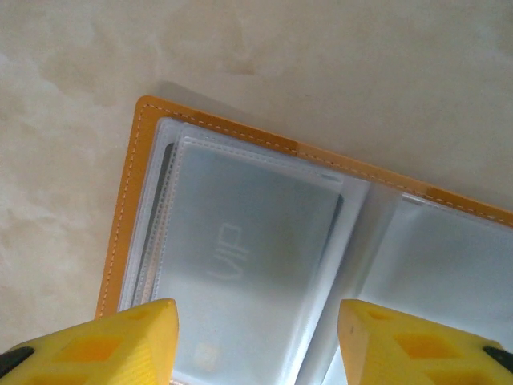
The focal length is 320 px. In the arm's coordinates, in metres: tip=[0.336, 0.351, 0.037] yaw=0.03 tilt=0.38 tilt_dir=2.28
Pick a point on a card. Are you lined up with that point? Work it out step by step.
Card: pixel (241, 249)
Going straight down, the gripper lands at: (270, 289)
Error right in the image ≈ -0.010 m
Error up in the image ≈ 0.014 m
Image right, in the arm's axes = (cos(yaw), sin(yaw)) = (cos(0.03), sin(0.03)) = (1.000, 0.030)
Image up, in the arm's axes = (-sin(yaw), cos(yaw)) = (-0.030, 1.000)
Move = error right · image right + error up · image up = -0.010 · (1.000, 0.030) + 0.014 · (-0.030, 1.000) = (-0.010, 0.014) m
Target = tip + move = (0.336, 0.351) + (-0.010, 0.014) = (0.326, 0.365) m
Length of the move = √((-0.010)² + 0.014²) = 0.017 m
Lined up (within 0.02 m)? 0.017 < 0.02, so yes
